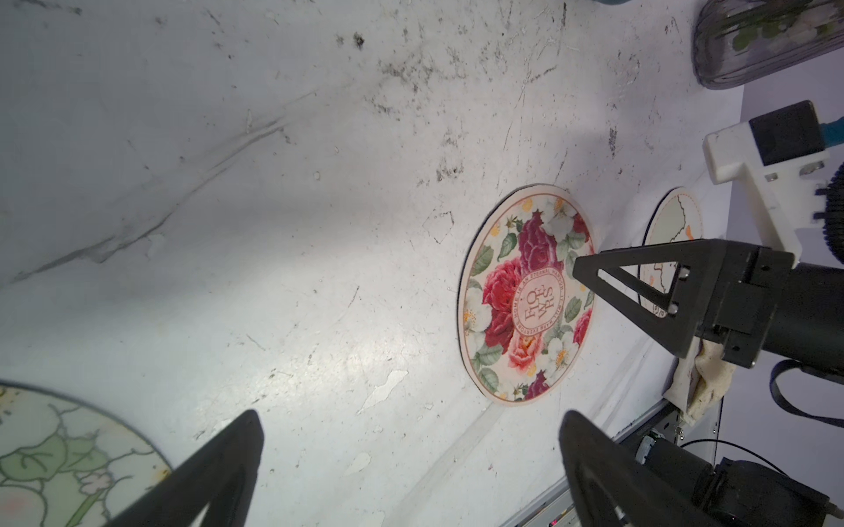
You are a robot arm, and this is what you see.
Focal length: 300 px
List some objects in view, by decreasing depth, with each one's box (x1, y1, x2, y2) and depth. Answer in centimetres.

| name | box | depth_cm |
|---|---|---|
| round floral coaster | [638, 188, 703, 318] | 37.4 |
| round floral coaster | [458, 185, 594, 405] | 25.3 |

